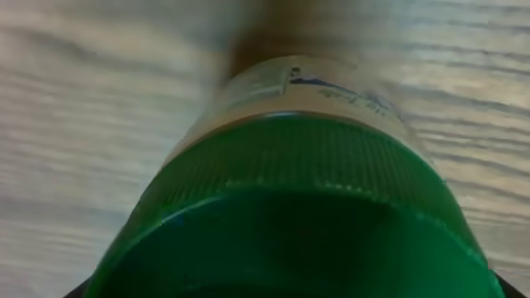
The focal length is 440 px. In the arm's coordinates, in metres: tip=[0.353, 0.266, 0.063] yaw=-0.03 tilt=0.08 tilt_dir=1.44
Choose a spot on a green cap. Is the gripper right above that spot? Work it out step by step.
Green cap: pixel (292, 245)
Going straight down, the gripper lands at: (309, 152)
Offset right in the picture ≈ -0.002 m
Offset up in the picture ≈ 0.030 m (measured parallel to the ground, though from here the point appears below the landing spot)
Picture right, in the arm's axes = (cos(yaw), sin(yaw)) = (cos(-0.03), sin(-0.03)) = (1.000, -0.030)
Picture up, in the arm's axes = (-sin(yaw), cos(yaw)) = (0.030, 1.000)
Move = offset right × picture right + offset up × picture up = -0.002 × (1.000, -0.030) + 0.030 × (0.030, 1.000) = (-0.001, 0.030) m
New position = tip + move = (0.353, 0.266) + (-0.001, 0.030) = (0.352, 0.296) m
Length of the move = √((-0.001)² + 0.030²) = 0.030 m
Lined up (within 0.02 m)? 0.030 ≥ 0.02, so no
